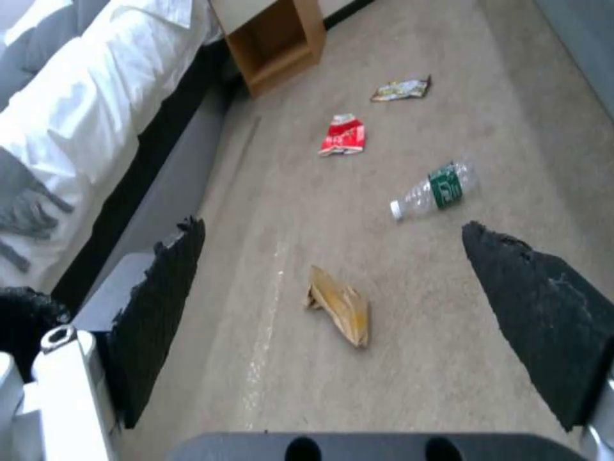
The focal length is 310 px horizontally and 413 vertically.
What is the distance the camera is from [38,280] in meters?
0.719

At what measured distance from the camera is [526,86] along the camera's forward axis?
748 mm

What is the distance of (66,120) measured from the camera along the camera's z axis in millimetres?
832

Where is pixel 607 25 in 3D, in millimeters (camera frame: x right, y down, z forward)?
(498, -254, 513)

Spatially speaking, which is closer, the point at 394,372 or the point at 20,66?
the point at 394,372

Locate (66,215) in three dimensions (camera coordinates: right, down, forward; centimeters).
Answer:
(-60.9, -2.8, 78.1)

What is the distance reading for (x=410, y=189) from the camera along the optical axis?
29.55 inches

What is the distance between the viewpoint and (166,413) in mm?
740

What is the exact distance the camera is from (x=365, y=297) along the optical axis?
64.6 centimetres

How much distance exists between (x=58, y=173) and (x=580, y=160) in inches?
45.69

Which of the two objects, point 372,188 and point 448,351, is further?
point 372,188

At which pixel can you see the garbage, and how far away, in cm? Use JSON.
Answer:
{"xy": [339, 304], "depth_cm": 61.4}

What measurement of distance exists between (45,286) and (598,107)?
1.259m

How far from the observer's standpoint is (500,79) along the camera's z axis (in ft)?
2.643

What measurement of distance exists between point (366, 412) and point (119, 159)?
89.9cm

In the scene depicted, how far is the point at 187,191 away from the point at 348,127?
670 mm

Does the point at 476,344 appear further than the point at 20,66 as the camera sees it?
No

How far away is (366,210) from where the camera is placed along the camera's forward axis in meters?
0.786
